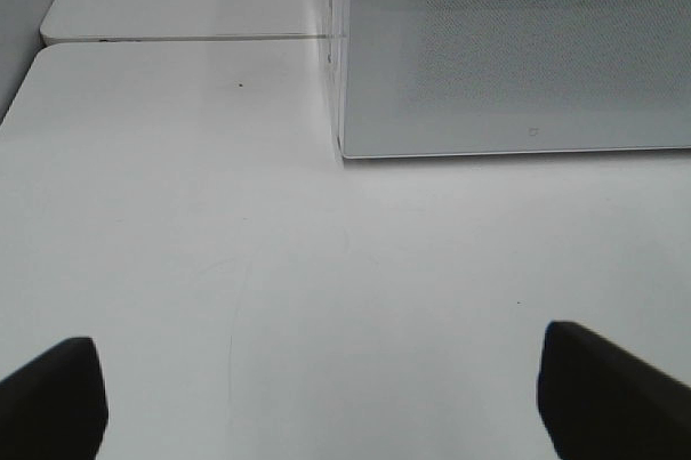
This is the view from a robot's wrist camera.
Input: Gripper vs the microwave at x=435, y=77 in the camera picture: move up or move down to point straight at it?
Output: Up.
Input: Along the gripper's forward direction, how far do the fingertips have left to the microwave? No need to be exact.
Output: 0.40 m.
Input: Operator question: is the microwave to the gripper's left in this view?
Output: No.
